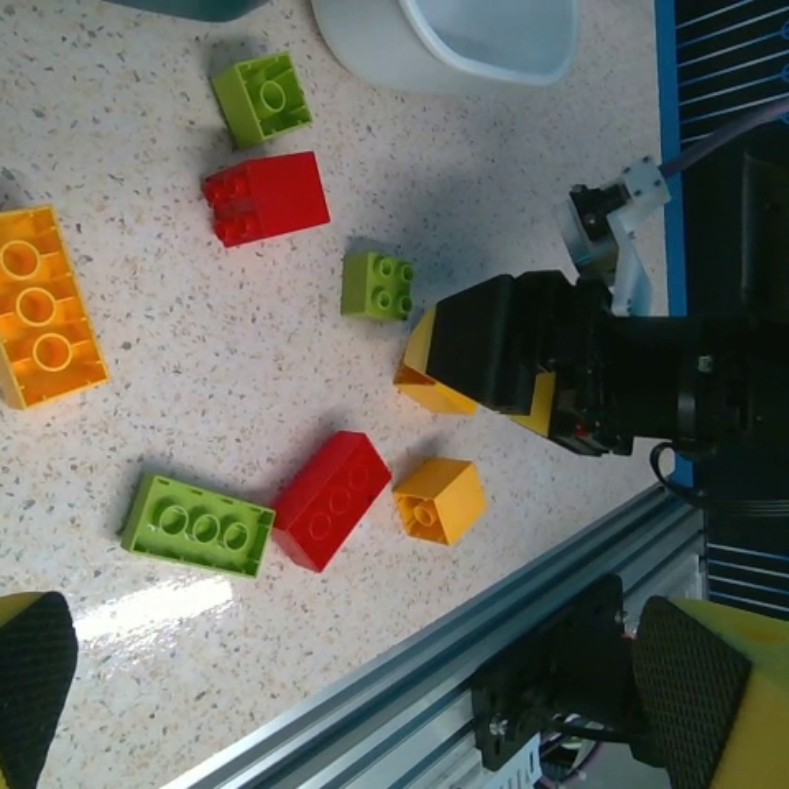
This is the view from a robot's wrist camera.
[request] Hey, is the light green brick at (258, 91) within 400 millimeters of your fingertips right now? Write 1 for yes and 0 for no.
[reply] 1
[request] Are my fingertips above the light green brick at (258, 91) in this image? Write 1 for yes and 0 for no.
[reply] 0
